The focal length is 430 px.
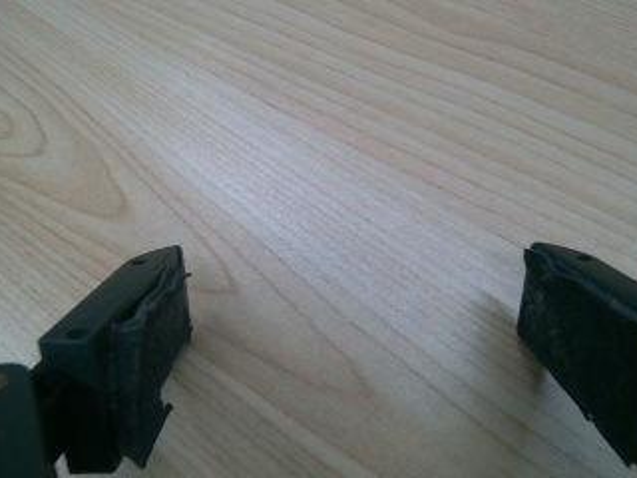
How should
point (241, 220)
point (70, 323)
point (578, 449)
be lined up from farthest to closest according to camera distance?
point (241, 220) > point (578, 449) > point (70, 323)

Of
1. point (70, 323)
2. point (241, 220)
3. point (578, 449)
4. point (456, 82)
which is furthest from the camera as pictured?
point (456, 82)

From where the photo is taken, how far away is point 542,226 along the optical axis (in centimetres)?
11.8

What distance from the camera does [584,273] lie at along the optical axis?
7.3cm

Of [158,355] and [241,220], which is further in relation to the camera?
[241,220]

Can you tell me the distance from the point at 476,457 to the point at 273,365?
0.048 m

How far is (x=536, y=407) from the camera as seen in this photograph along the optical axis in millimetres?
96

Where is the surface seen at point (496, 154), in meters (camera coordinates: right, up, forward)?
(0.053, 0.025, 0.130)

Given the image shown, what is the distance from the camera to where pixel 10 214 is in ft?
0.390

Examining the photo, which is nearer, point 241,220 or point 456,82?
point 241,220

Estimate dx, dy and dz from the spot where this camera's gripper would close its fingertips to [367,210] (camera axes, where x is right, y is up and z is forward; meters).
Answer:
(0.005, 0.014, 0.008)

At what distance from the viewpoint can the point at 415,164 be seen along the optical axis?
0.128 metres

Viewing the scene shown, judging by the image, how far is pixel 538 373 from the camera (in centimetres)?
10.0

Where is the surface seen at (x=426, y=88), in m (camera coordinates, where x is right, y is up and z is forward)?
(0.036, 0.050, 0.143)

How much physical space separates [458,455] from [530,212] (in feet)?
0.221

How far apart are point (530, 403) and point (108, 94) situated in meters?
0.150

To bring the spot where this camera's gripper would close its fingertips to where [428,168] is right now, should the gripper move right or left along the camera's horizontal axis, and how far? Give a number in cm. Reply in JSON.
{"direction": "right", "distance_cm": 2.4}

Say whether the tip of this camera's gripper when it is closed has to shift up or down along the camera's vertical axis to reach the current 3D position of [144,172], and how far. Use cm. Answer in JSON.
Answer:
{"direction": "up", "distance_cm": 2.6}

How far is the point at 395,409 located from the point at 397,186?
0.060 m

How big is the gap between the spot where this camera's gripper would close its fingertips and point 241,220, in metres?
0.032

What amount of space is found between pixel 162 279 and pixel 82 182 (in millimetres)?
67

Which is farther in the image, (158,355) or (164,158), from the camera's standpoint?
(164,158)

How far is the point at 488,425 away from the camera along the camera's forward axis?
0.094 meters

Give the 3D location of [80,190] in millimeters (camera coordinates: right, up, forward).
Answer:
(-68, 14, 123)

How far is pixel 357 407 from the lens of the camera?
9.6cm

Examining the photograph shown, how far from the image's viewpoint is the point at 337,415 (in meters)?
0.095

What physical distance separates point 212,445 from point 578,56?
16.8cm
